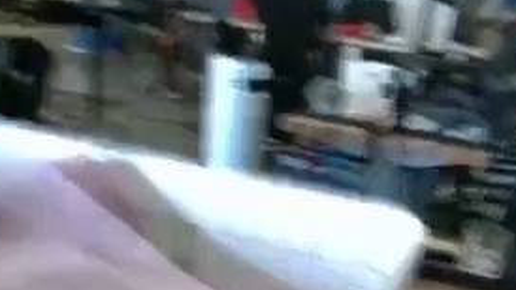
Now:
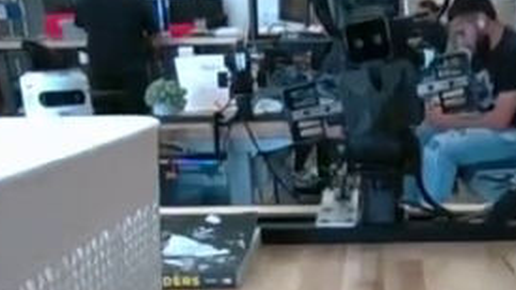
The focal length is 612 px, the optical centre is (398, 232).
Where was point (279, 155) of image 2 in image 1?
[422, 173]
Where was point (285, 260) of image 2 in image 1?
out of view
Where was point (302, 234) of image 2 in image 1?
[441, 272]
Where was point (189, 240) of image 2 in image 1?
hidden
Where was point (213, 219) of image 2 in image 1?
hidden
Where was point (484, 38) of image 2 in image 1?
out of view
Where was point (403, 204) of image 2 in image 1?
out of view
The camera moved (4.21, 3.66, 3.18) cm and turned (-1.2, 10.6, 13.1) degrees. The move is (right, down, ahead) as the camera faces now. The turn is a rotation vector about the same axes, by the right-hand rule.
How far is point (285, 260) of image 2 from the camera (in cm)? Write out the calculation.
Same point in image 1: out of view, so can't triangulate
Depth by eye ≈ 72.1 cm
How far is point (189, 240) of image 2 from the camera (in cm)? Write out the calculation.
Same point in image 1: hidden, so can't triangulate
Depth by eye ≈ 71.8 cm
